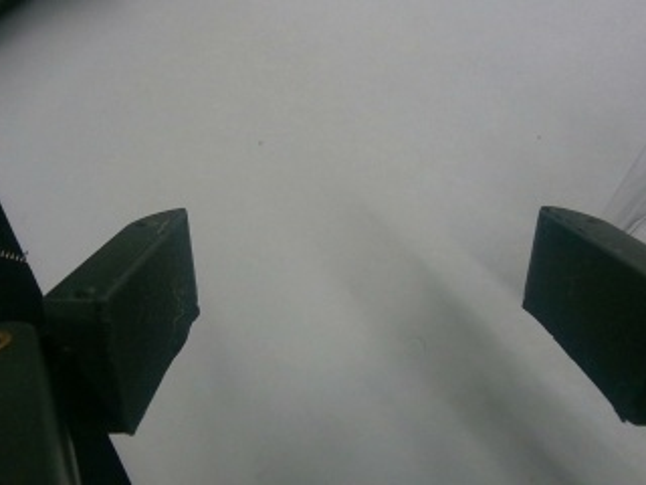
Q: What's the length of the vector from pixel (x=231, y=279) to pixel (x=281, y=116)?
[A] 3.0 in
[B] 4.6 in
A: [A]
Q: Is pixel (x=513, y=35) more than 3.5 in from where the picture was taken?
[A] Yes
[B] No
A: [A]
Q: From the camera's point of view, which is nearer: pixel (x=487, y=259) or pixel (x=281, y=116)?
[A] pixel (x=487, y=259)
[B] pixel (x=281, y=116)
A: [A]
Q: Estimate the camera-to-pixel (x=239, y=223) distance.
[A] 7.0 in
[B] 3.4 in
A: [A]
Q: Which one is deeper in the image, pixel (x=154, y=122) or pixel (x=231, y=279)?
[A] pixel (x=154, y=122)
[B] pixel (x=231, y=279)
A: [A]
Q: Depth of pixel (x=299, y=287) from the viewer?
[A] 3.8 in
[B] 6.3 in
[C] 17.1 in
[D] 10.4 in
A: [B]
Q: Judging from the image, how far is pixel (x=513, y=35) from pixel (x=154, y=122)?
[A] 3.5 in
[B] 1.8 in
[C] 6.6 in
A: [C]
